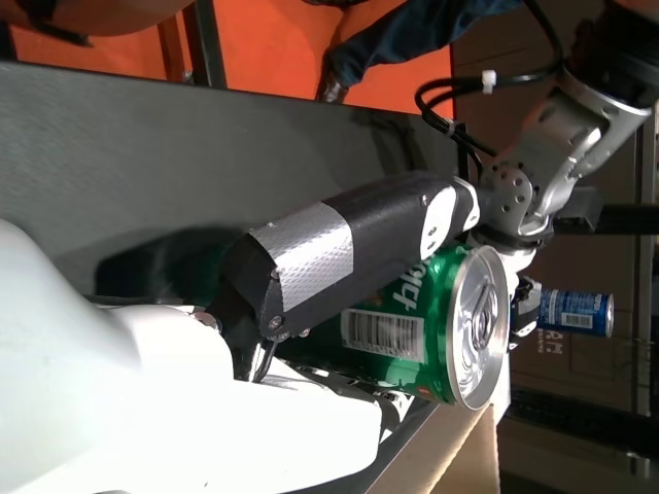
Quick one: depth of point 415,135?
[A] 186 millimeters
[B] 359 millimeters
B
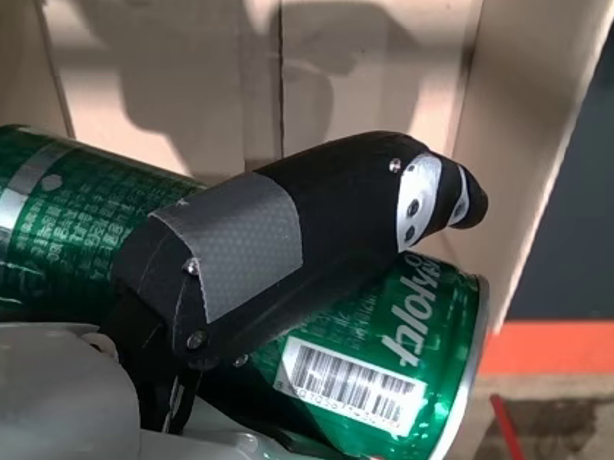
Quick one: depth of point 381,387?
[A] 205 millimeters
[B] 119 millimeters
B
